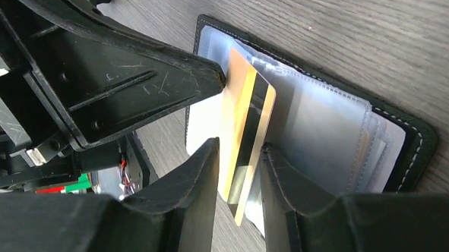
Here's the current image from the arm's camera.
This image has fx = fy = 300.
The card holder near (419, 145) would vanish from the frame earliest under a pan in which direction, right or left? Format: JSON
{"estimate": "left"}
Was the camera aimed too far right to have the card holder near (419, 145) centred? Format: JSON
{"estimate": "no"}
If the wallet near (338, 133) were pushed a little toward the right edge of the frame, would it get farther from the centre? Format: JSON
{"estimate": "yes"}
